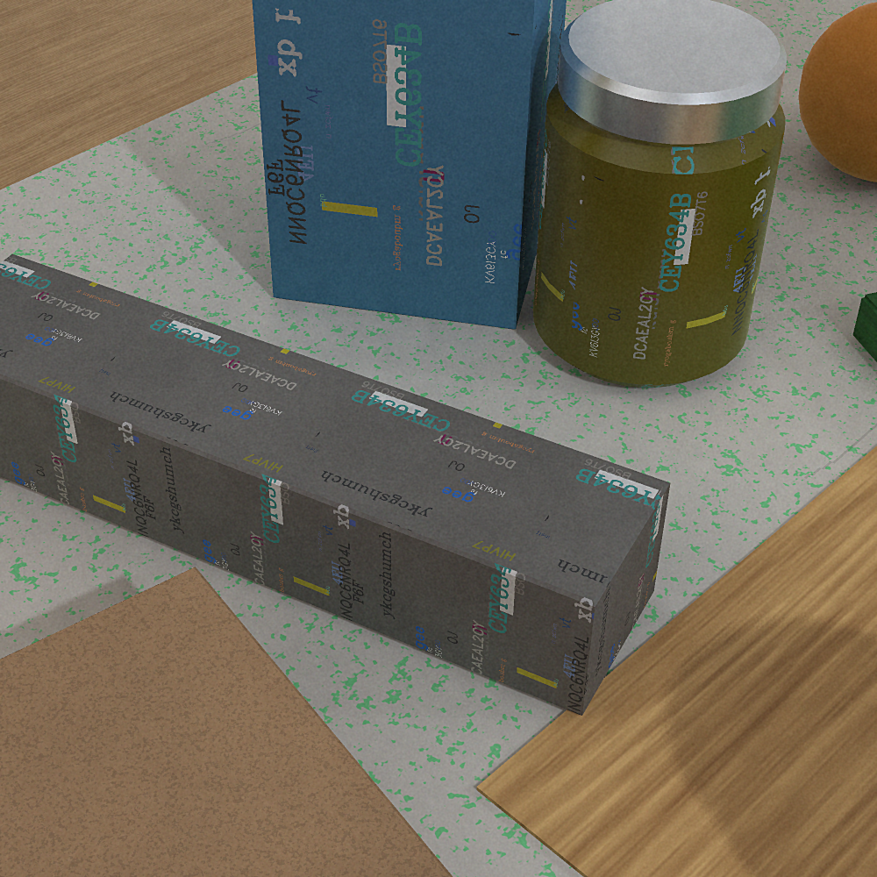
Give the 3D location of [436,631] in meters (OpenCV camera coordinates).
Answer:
(-0.001, 0.045, 0.358)

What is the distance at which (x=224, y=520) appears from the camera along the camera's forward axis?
1.219 feet

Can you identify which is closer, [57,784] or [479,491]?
[57,784]

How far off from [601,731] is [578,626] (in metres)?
0.030

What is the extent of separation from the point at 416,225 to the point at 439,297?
0.025 m

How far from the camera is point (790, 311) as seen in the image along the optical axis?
1.541 ft

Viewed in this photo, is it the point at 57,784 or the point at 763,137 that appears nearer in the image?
the point at 57,784

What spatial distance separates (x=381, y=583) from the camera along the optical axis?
14.05 inches

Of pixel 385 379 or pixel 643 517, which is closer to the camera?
pixel 643 517

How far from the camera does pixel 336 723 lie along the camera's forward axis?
35.1cm

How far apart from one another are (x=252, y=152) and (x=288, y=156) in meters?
0.103

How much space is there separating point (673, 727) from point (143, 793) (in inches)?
4.83

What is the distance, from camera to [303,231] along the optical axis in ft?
1.484

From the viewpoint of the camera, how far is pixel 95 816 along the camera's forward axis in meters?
0.288

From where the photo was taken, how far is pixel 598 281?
0.416 metres

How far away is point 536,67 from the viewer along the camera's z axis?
41.6cm

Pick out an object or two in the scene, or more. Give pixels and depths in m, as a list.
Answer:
- jar [657,188]: 0.391 m

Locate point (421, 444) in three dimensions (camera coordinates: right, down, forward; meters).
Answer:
(-0.004, 0.001, 0.364)
